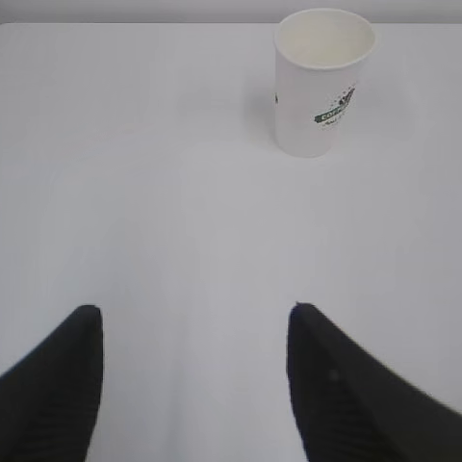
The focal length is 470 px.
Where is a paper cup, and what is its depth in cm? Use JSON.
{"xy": [321, 81], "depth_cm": 38.5}
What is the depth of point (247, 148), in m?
0.485
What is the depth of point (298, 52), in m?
0.446
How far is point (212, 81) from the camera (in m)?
0.552
